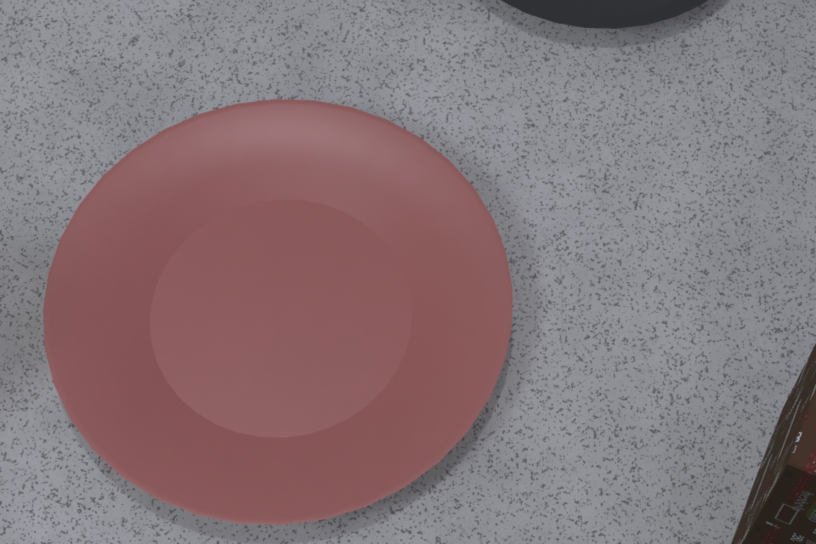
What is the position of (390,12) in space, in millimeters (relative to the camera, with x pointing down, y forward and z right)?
(-121, 798, -8)

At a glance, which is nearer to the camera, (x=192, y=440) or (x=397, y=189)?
(x=192, y=440)

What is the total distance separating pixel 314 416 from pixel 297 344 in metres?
0.033

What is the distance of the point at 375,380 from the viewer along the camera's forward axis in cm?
71.2

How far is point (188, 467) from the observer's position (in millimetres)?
686

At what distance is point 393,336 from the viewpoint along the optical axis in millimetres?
721

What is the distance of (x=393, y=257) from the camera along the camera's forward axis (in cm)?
73.8

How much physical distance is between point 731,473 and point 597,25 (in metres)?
0.214

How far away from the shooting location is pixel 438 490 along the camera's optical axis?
27.38 inches

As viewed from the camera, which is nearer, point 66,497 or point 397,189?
point 66,497

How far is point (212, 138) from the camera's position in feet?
2.463

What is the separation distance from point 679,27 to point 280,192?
20.2 centimetres

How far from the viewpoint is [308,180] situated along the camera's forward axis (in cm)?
75.1

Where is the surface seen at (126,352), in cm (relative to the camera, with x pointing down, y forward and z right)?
(3.3, 71.4, -11.7)

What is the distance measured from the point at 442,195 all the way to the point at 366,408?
0.099 meters

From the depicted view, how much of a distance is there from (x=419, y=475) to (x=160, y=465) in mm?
104

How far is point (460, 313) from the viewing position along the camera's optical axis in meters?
0.717

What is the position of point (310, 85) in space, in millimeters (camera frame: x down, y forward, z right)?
(-85, 781, -44)

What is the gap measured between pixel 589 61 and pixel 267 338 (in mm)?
200

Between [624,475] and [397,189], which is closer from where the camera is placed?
[624,475]

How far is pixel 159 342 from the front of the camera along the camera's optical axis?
2.365 feet
